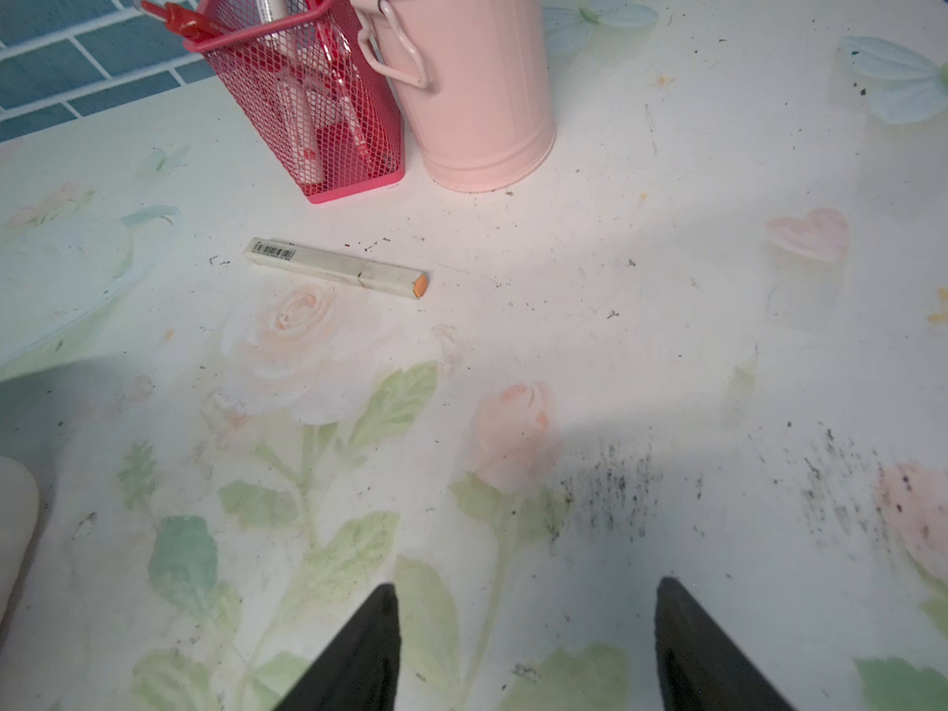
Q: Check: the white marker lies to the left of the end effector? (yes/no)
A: Yes
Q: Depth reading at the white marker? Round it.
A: 24 centimeters
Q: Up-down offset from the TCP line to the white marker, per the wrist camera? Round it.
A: Up: 3 centimeters
